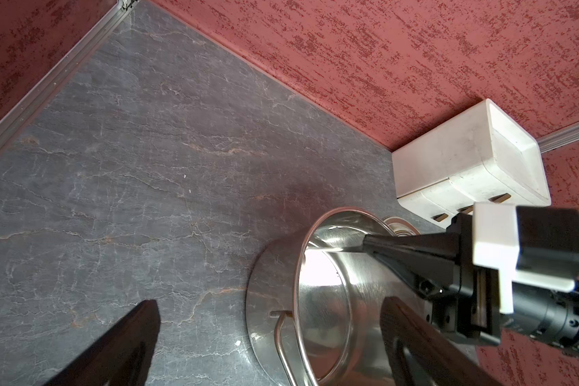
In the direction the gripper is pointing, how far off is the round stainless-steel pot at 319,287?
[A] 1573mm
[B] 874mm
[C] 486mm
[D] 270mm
[D]
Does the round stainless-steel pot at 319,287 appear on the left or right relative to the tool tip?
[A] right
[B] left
[A]
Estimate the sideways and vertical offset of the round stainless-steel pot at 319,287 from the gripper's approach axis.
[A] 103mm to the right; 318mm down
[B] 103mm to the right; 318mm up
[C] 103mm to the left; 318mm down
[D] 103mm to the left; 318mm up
[A]
